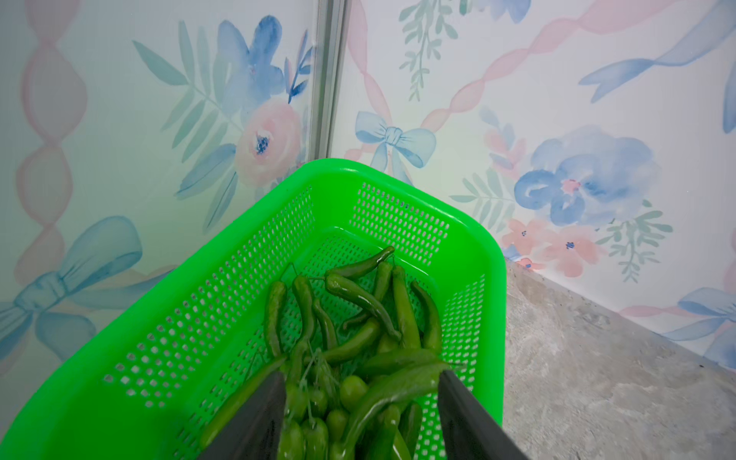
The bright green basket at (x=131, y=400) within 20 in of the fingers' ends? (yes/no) yes
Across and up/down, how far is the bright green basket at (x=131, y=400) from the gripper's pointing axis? left by 6.5 in / down by 3.6 in
